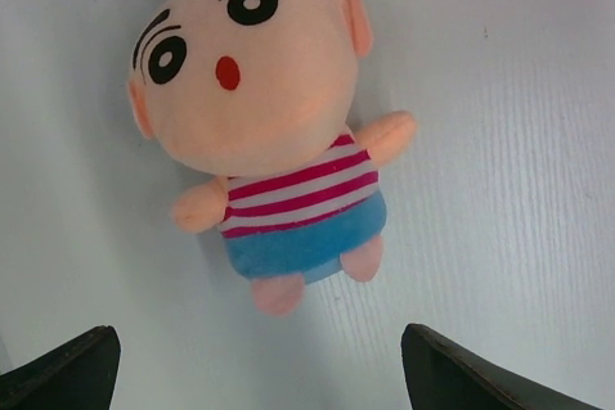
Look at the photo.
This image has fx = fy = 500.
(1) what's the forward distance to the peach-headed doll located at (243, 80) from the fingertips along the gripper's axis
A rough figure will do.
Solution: 0.12 m
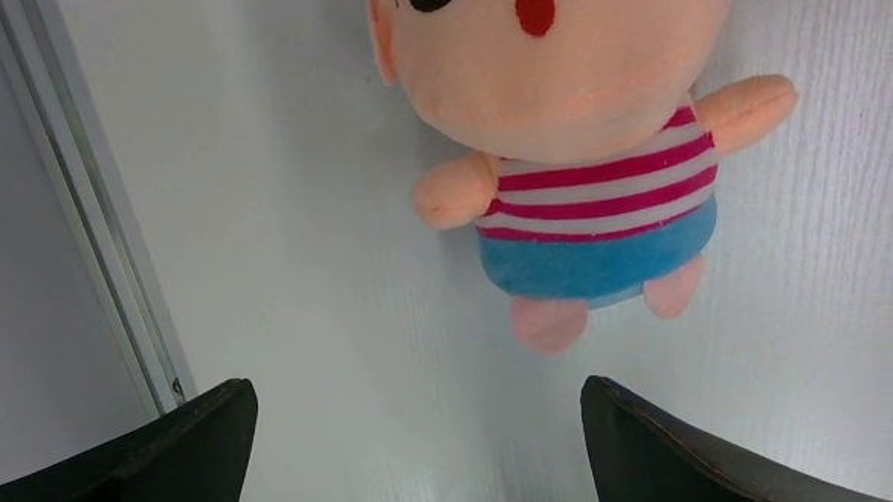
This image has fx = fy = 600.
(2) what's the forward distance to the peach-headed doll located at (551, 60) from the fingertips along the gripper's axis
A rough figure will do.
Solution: 0.08 m
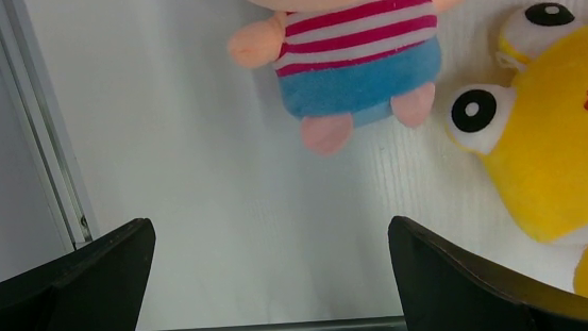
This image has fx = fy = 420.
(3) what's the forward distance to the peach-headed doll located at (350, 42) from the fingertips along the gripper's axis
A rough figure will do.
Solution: 0.10 m
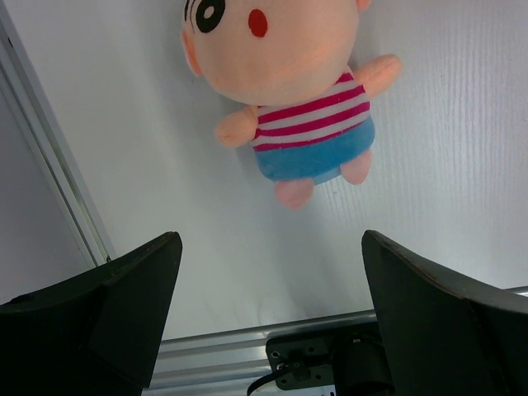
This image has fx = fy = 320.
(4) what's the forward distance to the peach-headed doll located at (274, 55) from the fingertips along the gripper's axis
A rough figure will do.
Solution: 0.10 m
